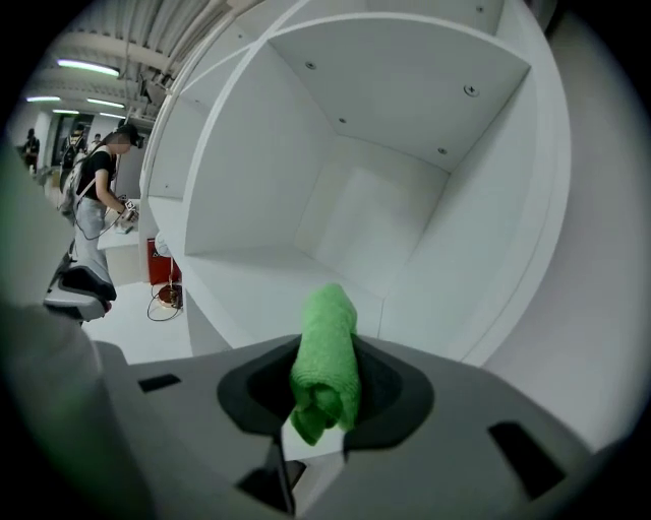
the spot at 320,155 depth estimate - 0.295 m
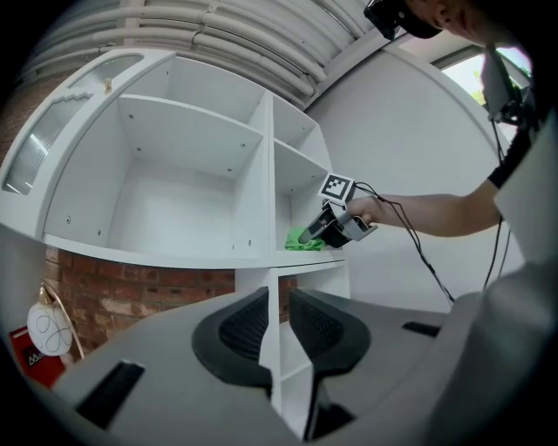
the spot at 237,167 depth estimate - 0.430 m
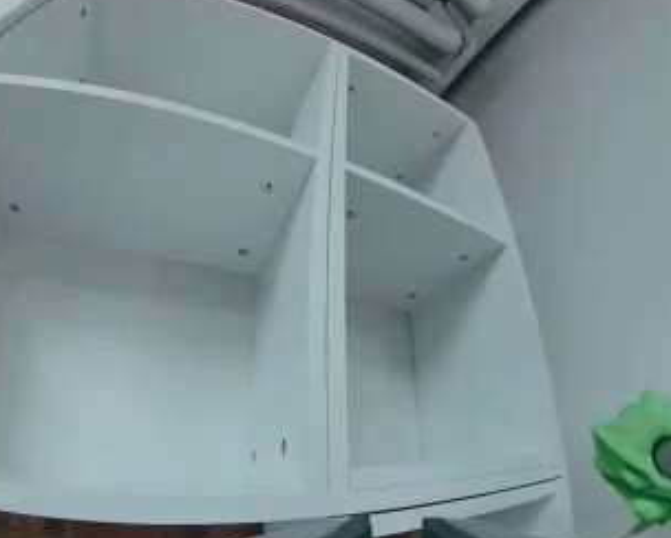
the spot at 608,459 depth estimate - 0.164 m
